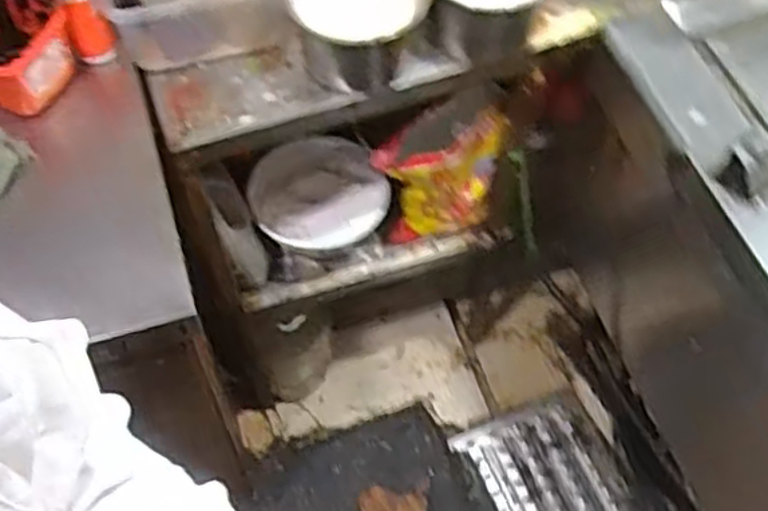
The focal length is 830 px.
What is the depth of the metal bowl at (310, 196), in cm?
130.0
